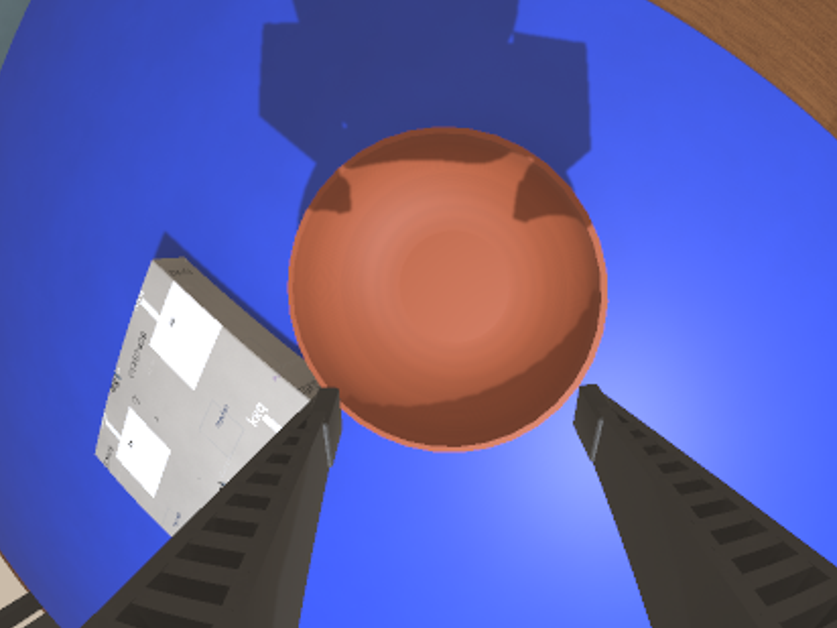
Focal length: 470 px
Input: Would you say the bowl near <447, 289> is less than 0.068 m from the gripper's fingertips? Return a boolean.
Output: False
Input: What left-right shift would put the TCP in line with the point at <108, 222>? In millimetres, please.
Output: 266 mm left
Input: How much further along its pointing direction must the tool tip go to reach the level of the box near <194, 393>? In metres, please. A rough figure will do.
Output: 0.12 m
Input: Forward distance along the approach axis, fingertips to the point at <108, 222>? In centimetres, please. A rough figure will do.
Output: 21 cm
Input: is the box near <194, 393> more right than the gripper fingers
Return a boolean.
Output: False
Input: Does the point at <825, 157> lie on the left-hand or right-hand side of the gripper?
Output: Right
